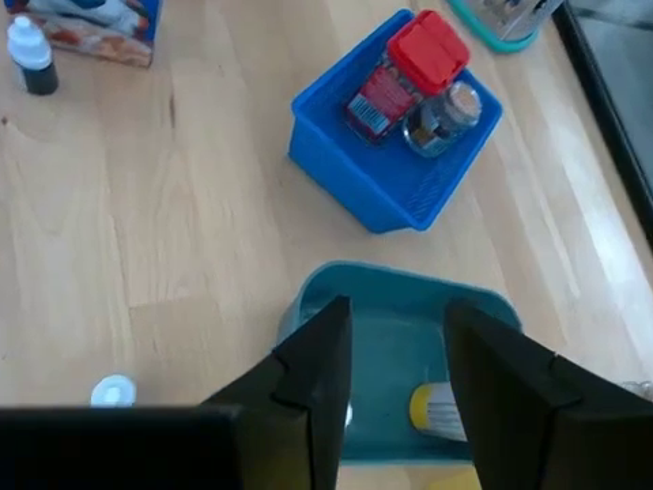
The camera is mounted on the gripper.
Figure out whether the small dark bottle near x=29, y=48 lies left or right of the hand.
left

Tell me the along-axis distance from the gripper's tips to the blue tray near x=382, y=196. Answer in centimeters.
16.8 cm

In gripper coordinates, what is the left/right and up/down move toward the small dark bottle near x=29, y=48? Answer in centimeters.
left by 18.0 cm, up by 7.0 cm

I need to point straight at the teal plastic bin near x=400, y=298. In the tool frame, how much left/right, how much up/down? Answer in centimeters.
right by 1.5 cm, down by 7.8 cm

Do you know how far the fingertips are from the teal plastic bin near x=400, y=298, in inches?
7.1 in

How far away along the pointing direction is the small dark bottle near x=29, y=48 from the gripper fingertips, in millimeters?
147 mm

